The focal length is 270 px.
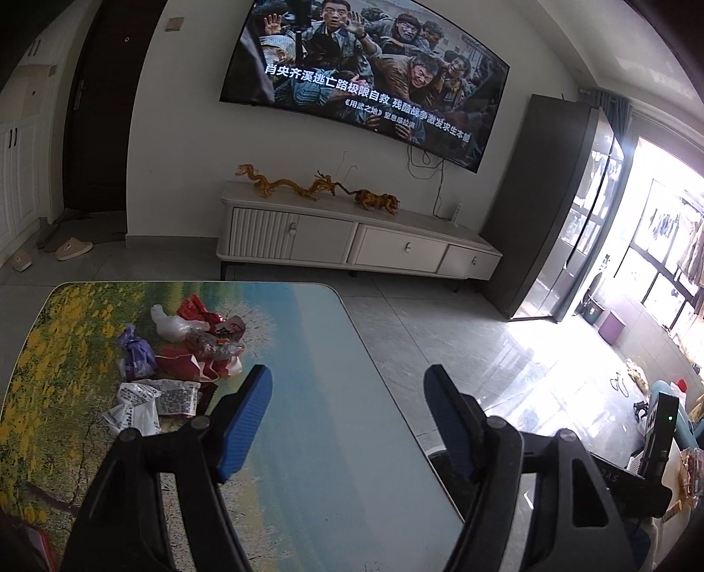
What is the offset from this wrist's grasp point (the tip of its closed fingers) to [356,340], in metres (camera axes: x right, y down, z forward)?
(0.013, 0.035, 0.297)

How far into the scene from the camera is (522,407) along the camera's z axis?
1042 mm

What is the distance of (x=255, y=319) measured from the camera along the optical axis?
0.399 meters

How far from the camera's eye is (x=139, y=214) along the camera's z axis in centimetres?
108.6

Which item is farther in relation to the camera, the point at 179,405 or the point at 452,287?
the point at 452,287

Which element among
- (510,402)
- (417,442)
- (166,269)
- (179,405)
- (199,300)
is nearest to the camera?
(179,405)

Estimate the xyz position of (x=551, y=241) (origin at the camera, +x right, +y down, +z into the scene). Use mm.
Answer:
(1350, -361, 1392)

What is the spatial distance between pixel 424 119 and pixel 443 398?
5.060ft

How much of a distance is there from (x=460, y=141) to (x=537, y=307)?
1.424 metres

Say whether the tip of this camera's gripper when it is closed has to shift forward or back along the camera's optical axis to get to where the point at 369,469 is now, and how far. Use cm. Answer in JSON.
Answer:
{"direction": "forward", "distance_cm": 12.3}

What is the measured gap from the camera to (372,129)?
3.851 feet

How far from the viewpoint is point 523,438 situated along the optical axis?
6.3cm

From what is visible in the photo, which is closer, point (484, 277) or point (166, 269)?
point (166, 269)

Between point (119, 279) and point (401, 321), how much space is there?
144.6 cm

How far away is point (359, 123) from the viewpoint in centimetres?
113.5

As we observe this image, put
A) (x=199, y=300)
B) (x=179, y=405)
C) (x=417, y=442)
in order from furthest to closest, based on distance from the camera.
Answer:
(x=199, y=300) > (x=417, y=442) > (x=179, y=405)

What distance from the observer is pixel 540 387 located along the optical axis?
47.41 inches

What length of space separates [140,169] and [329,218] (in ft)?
3.397

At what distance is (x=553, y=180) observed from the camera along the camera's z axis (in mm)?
1315

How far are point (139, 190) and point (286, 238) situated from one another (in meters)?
0.870

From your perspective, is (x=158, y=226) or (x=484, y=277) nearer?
(x=158, y=226)

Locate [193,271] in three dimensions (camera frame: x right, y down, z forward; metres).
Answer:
(-0.769, -0.122, 1.187)

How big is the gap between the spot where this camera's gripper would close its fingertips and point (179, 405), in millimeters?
208

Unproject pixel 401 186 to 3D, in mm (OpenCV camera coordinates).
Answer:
(324, -662, 1519)

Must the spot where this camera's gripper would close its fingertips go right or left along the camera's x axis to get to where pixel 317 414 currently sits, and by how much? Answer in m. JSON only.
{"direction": "left", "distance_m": 0.036}

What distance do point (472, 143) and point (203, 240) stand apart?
1.707m

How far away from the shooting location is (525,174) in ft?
5.012
